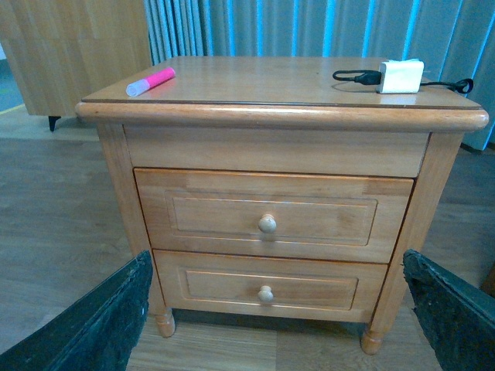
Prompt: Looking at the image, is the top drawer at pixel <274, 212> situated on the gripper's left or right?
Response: right

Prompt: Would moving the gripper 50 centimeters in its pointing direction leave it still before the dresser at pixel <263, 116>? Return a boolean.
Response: false

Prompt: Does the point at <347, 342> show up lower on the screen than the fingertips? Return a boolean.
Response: true

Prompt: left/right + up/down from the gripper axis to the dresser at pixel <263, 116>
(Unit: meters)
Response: right by 0.009 meters, down by 0.033 meters

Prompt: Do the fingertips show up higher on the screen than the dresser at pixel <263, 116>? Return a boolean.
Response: false

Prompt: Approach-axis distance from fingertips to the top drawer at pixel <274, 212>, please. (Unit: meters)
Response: around 0.282 meters

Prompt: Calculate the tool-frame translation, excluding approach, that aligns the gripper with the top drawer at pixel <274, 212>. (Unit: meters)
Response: right by 0.029 meters, down by 0.175 meters

